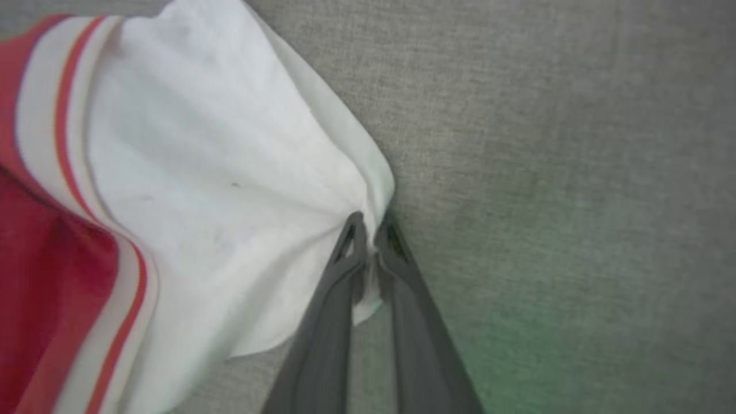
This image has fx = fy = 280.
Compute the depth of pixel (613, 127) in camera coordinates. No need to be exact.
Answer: 8 centimetres
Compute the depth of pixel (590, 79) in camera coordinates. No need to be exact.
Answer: 8 centimetres
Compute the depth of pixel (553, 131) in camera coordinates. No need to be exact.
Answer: 8 centimetres
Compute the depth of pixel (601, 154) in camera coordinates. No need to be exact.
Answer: 8 centimetres
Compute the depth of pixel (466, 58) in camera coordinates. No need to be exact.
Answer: 9 centimetres
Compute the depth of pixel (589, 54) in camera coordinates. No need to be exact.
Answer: 8 centimetres
